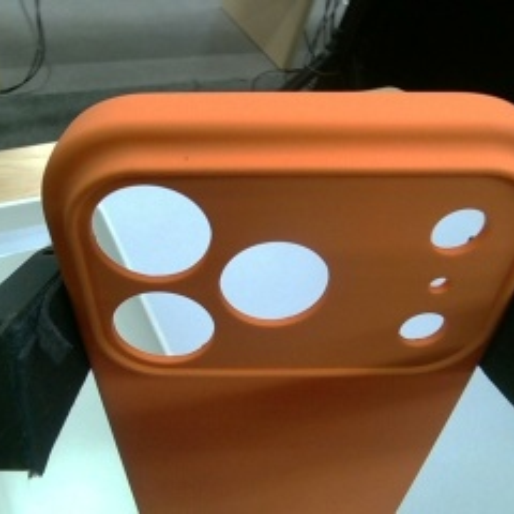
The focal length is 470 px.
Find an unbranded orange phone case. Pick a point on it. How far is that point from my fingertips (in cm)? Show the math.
Where the fingertips would meet: at (273, 283), depth ≈ 11.2 cm
Unbranded orange phone case: at (283, 422), depth ≈ 9.7 cm
Forward = object depth − fingertip depth = 9.7 − 11.2 = -1.5 cm
Right of the fingertips ≈ 0.1 cm
Down from the fingertips ≈ 2.8 cm
Distance = √(forward² + right² + down²) = √((-1.5)² + 0.1² + 2.8²) = 3.2 cm
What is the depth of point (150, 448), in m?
0.104
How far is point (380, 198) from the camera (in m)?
0.067
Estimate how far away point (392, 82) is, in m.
1.467
